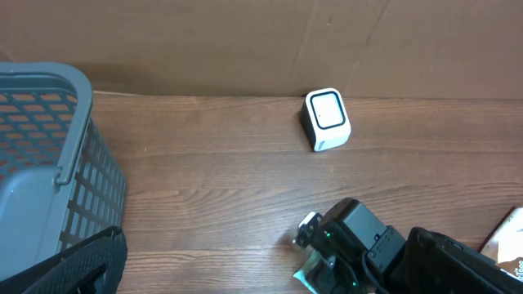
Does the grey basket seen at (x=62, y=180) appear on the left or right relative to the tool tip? Left.
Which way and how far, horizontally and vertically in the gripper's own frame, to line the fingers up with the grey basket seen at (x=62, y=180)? Shift 22.2 centimetres left and 8.8 centimetres down.
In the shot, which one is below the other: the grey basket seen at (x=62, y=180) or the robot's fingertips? The robot's fingertips appear below the grey basket seen at (x=62, y=180) in the shot.
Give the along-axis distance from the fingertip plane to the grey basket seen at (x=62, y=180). Roughly 17.4 centimetres ahead of the tips.
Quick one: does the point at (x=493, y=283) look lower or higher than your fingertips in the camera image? In the camera image, the point at (x=493, y=283) appears lower than the fingertips.
